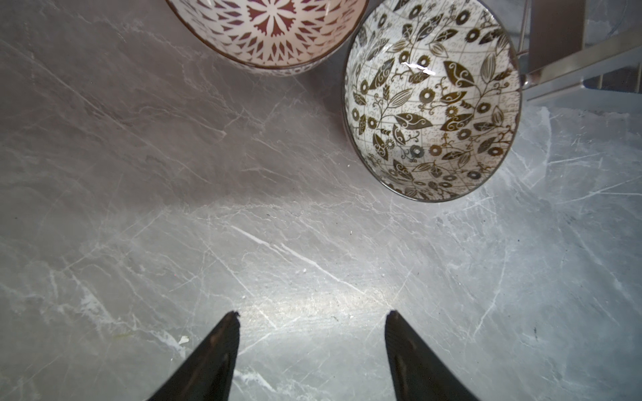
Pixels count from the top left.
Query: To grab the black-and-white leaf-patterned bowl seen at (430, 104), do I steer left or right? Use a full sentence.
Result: Horizontally, the black-and-white leaf-patterned bowl seen at (430, 104) is offset from the gripper to the right.
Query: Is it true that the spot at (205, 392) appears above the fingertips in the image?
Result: Nope.
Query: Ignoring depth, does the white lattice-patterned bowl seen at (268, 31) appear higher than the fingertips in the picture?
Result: Yep.
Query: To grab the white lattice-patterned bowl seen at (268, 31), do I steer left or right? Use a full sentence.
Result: Horizontally, the white lattice-patterned bowl seen at (268, 31) is offset from the gripper to the left.
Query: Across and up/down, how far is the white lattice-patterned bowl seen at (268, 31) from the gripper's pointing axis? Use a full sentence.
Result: The in-plane displacement from the gripper axis to the white lattice-patterned bowl seen at (268, 31) amounts to 3.2cm left and 11.4cm up.
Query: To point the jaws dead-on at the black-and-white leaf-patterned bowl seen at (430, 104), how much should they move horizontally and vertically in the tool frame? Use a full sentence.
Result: The in-plane displacement from the gripper axis to the black-and-white leaf-patterned bowl seen at (430, 104) amounts to 9.3cm right and 6.9cm up.
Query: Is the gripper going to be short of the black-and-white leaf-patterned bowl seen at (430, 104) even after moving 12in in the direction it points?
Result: nope
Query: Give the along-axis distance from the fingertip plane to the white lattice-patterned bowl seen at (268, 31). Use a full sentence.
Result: In the pointing direction, the distance still to close between the jaws and the white lattice-patterned bowl seen at (268, 31) is 12.6cm.
